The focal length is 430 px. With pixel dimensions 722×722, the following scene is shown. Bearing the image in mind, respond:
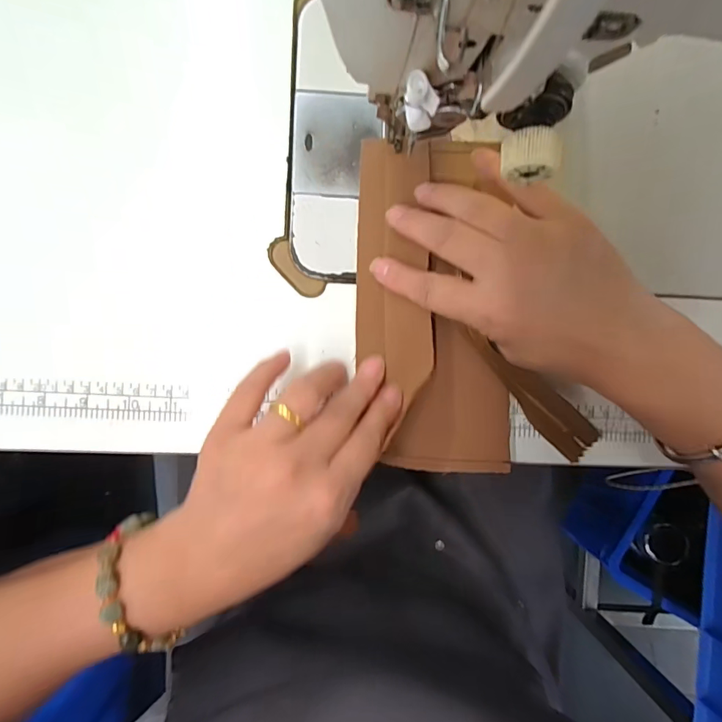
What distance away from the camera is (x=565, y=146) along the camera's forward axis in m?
0.281

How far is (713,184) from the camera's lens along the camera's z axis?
0.285 metres

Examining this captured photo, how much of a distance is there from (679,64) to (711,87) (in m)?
0.028

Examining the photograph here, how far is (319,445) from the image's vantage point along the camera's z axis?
215 mm

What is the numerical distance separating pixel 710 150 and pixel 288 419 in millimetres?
325

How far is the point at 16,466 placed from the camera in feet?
2.557

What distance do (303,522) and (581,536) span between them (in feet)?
2.531

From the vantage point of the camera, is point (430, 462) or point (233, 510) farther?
point (430, 462)

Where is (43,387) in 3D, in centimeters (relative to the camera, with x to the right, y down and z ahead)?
(-19.7, 1.7, 26.4)

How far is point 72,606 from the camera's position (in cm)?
24.6

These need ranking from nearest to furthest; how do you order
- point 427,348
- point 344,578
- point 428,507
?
1. point 427,348
2. point 344,578
3. point 428,507

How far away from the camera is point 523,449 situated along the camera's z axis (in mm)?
276

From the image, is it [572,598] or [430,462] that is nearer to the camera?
[430,462]

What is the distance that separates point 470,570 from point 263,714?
24.6 cm

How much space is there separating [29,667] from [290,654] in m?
0.140

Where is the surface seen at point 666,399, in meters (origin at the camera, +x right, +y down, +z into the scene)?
(0.157, 0.020, 0.219)

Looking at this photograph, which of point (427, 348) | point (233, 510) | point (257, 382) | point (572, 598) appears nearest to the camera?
point (233, 510)

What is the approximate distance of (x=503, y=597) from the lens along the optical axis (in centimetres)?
39.6

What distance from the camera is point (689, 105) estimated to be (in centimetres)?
28.4

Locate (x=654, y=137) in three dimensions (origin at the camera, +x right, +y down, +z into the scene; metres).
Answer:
(0.193, -0.146, 0.285)

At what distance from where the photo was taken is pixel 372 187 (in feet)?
0.896

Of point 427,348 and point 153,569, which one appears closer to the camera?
point 153,569
